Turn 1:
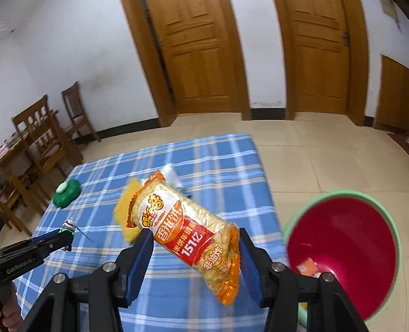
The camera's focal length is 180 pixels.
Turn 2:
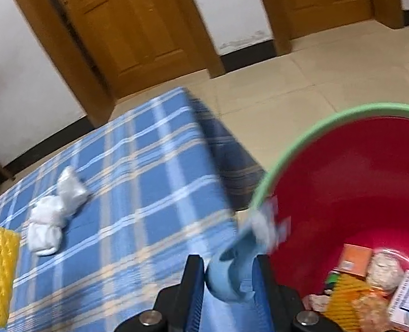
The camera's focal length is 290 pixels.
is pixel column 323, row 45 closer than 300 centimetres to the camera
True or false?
True
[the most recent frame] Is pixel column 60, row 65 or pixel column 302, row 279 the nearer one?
Pixel column 302, row 279
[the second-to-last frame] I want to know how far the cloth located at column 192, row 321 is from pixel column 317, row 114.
Approximately 214.7 centimetres
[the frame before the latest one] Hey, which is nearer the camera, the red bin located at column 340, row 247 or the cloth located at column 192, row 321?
The cloth
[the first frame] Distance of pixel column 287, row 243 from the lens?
Approximately 23.8 centimetres
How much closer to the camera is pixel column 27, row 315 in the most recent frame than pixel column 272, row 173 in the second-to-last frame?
90.0 centimetres
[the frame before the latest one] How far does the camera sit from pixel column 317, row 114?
Approximately 169.5 centimetres
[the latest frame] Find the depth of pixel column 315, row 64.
Approximately 147.8 centimetres
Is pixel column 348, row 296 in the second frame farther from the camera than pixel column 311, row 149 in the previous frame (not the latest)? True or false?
False
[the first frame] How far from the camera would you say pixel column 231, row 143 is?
Approximately 41.7 centimetres
